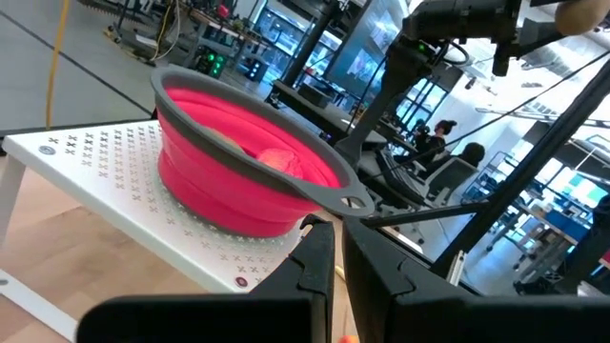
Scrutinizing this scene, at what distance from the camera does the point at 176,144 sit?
0.218 m

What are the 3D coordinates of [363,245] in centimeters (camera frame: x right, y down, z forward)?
(1.5, 1.9, 8.3)

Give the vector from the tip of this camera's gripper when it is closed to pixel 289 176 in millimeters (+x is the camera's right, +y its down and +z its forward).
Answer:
(-22, -18, 91)

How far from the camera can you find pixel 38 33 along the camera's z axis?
3027mm

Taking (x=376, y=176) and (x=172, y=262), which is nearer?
(x=172, y=262)

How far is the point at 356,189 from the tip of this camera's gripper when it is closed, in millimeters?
160

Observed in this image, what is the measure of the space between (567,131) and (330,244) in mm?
801

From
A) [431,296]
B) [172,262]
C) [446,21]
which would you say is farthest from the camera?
[446,21]

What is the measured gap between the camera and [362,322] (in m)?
0.080

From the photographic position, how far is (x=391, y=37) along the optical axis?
1337mm

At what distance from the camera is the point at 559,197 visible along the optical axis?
13.324 ft

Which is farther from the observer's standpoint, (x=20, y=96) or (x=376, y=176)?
(x=20, y=96)

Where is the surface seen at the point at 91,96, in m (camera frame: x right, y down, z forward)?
(-1.864, -0.676, 2.643)

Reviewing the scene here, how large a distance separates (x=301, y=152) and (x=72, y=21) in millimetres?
5012

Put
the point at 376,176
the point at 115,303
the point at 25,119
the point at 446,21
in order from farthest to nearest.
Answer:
1. the point at 25,119
2. the point at 376,176
3. the point at 446,21
4. the point at 115,303

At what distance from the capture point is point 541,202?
4.167 meters

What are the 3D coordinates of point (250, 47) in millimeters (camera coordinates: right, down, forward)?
(-879, -1960, 4721)

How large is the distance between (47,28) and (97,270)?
13.939ft

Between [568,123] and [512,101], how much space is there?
3540 millimetres

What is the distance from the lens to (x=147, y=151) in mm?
297

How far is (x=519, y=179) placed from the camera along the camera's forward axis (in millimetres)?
696

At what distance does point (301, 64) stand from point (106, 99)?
2268mm

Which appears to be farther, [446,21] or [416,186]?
[416,186]

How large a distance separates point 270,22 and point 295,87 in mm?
3714

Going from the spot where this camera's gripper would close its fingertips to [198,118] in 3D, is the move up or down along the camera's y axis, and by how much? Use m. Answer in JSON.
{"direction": "up", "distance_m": 0.078}

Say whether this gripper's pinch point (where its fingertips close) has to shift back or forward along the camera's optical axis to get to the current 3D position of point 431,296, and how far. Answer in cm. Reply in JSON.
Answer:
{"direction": "back", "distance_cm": 5.3}

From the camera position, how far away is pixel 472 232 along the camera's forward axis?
29.45 inches
